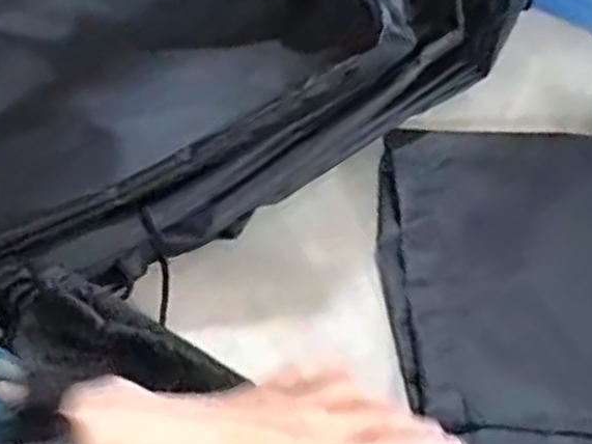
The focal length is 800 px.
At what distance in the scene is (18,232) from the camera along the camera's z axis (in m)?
0.461

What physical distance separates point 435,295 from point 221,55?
0.829 feet

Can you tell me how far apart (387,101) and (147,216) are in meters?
0.214

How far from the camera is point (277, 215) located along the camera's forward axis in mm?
568

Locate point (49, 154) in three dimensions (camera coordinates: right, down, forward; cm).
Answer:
(-16.9, -4.6, 52.8)

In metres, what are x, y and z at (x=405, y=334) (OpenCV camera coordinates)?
(0.067, 0.071, 0.520)

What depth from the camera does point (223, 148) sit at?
51.0 cm

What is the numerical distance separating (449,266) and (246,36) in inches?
9.69

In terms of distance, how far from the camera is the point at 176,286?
52.1 cm

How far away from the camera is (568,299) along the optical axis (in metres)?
0.541

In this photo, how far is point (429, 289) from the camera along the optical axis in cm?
54.2

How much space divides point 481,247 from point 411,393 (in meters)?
0.124

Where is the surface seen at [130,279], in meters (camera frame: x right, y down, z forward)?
(-0.104, 0.036, 0.489)

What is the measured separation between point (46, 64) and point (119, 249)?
0.625 feet

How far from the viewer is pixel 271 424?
348mm

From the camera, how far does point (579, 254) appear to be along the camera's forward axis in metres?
0.565

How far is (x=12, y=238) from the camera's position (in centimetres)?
46.1
